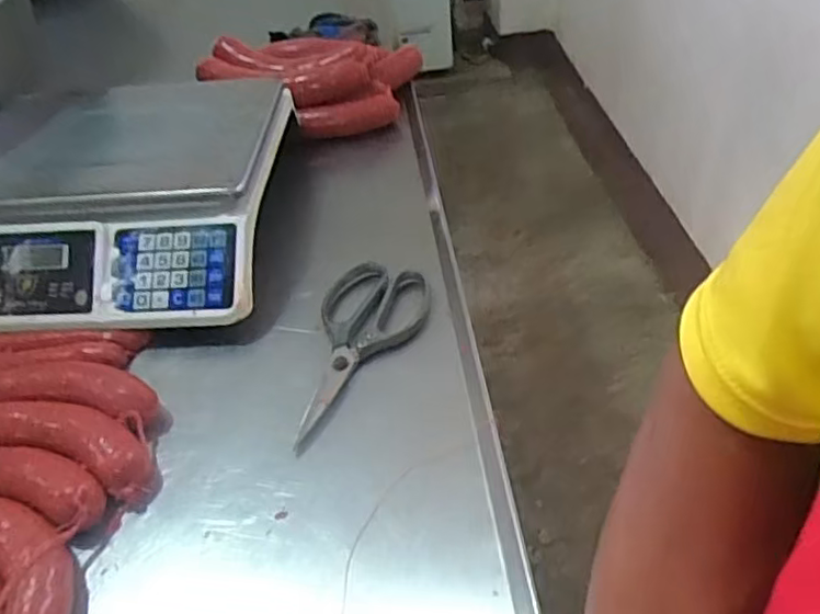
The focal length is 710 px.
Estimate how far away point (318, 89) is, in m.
0.83
